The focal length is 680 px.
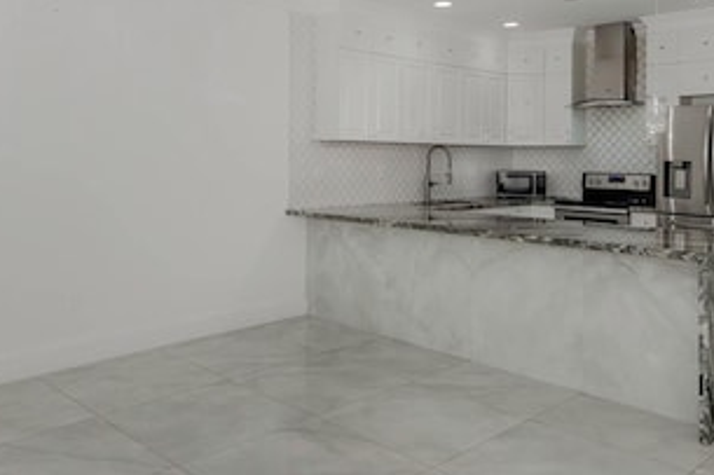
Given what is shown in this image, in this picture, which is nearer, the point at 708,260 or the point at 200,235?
the point at 708,260

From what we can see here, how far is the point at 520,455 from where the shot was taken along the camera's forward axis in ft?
10.7

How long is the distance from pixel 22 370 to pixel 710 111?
532 centimetres

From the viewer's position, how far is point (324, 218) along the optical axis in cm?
542

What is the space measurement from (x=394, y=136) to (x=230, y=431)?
10.8ft

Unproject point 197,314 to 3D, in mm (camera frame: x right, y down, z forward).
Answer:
(-1174, 546, 5260)

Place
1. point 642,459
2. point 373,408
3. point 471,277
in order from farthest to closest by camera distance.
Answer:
point 471,277 → point 373,408 → point 642,459

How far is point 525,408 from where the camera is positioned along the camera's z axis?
3844 millimetres

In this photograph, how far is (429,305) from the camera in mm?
4958

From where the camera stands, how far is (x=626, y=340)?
3817 mm

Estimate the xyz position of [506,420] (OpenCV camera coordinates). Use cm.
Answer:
(80, 94, 369)

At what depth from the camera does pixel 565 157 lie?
7.23m

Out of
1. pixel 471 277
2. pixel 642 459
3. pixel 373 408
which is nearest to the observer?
pixel 642 459

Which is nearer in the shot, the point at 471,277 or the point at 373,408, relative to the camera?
the point at 373,408

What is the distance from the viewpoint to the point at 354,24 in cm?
568

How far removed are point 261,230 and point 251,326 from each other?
2.49 feet

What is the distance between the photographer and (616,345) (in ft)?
12.7

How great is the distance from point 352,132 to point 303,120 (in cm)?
43

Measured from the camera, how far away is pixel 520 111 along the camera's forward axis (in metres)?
7.10

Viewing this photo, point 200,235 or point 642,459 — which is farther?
point 200,235

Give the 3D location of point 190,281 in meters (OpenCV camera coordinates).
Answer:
(-1.22, 0.30, 5.19)

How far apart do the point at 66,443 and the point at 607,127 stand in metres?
5.59

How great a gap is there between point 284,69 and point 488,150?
2858 mm
